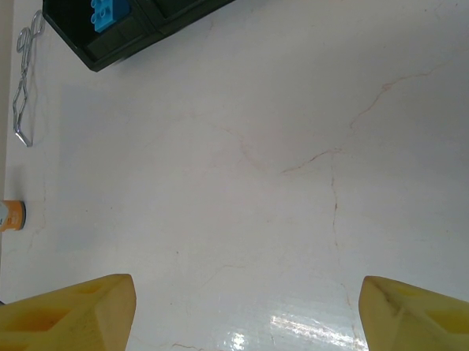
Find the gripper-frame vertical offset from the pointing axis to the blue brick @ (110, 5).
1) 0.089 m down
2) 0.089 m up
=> 2)
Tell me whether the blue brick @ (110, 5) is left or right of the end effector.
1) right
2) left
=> 2)
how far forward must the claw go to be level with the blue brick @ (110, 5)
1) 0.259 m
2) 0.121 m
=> 1)
